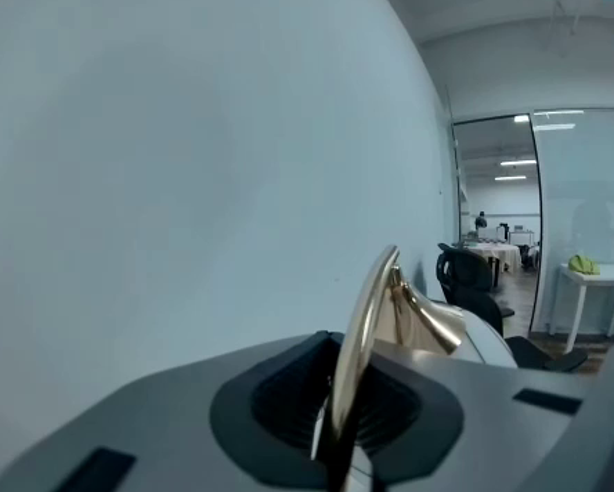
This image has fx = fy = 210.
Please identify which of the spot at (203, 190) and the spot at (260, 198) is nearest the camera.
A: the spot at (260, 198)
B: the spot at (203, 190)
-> B
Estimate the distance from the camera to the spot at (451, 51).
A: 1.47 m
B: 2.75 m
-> A
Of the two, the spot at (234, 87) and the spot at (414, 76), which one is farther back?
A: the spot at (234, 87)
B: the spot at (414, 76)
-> B
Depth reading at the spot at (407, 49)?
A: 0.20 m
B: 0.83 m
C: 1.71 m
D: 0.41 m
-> B
